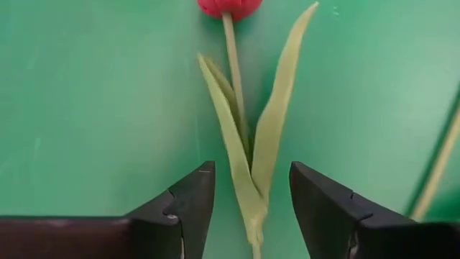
From the hand camera, give the long leaf seen at <269, 130>'s vertical offset from the gripper centerline.
Answer: Up: 0.016 meters
How far in the gripper's pointing direction does the long leaf seen at <269, 130> lie beyond the fingertips?
Answer: 0.012 meters
